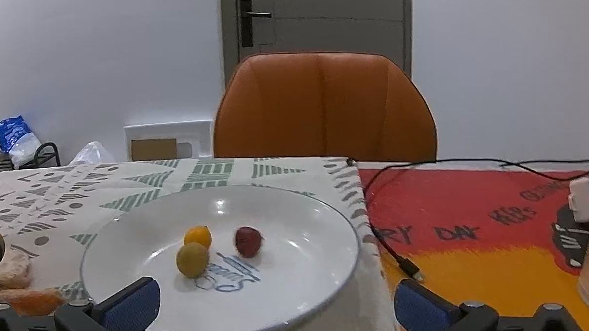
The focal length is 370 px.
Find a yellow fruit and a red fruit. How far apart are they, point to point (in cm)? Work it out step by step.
Yellow fruit: at (192, 257), depth: about 27.2 cm
Red fruit: at (246, 237), depth: about 29.7 cm
Difference in the image plane: about 4.2 cm
Depth difference = 29.7 - 27.2 = 2.5 cm
Distance = sqrt(difference in the image plane^2 + depth difference^2) = sqrt(4.2^2 + 2.5^2) = 4.9 cm
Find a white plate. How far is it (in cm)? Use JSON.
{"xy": [241, 302], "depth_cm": 25.0}
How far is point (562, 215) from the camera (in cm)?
35.2
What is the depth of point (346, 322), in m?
0.225
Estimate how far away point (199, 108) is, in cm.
170.7
